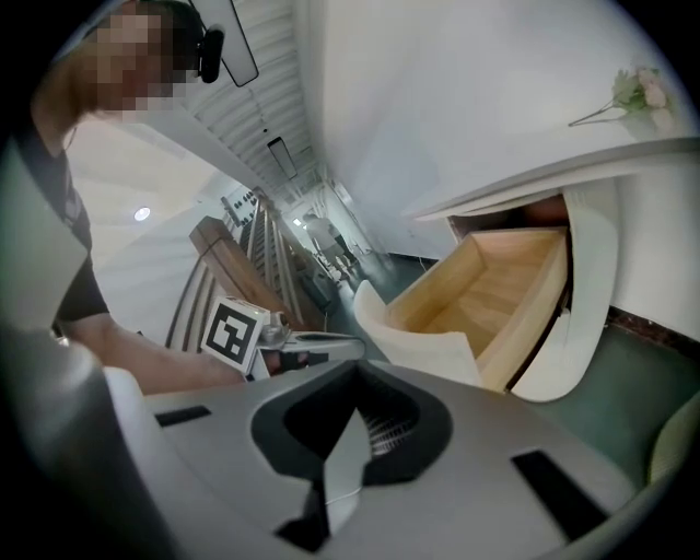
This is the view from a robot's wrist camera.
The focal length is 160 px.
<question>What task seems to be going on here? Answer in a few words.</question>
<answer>Opening or closing a drawer</answer>
<question>What depth would a depth sensor at the camera report for the surface at (255,251) in metres? Answer in a sentence.</question>
<answer>The camera's distance to the surface at (255,251) comes out to 1.17 m.</answer>
<question>Quick one: how much further out is the surface at (266,149) than the drawer located at (491,284) in metres? Answer in a sentence.</question>
<answer>The extra depth of the surface at (266,149) over the drawer located at (491,284) is 1.70 m.</answer>
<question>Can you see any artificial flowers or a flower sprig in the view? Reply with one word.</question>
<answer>Yes</answer>
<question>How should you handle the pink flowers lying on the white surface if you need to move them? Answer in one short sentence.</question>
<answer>Grip them gently by the stem so the petals aren't crushed.</answer>
